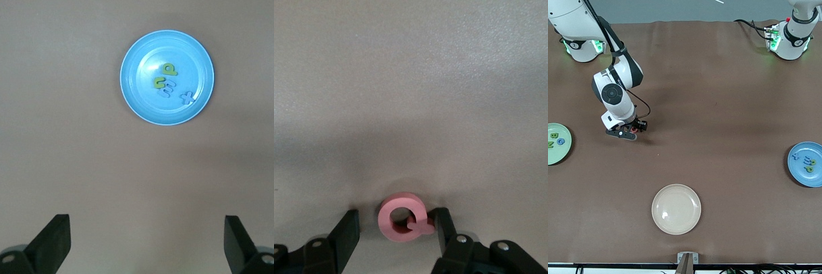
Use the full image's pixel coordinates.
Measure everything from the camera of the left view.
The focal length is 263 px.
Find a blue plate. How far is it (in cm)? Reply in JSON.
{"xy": [141, 98], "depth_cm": 58.1}
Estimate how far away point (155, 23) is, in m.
0.557
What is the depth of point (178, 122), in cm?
57.6
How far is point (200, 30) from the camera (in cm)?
55.7
